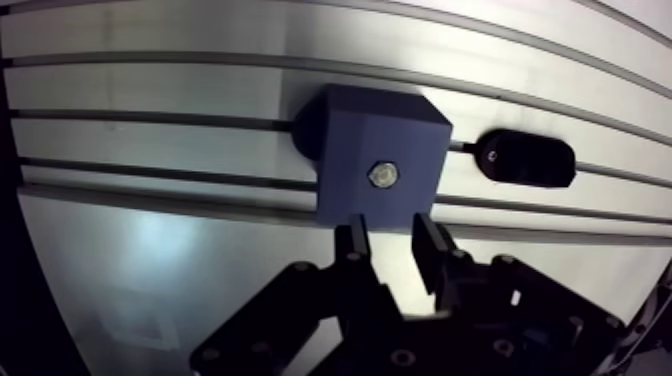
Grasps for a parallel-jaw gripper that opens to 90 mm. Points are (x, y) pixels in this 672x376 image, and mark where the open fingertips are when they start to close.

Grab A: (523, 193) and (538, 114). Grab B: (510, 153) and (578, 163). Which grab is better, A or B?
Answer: A

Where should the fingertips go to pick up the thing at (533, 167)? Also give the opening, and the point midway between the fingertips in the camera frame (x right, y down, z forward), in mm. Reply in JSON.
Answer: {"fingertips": [[525, 193], [532, 114]], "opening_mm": 75, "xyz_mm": [178, -31, 292]}

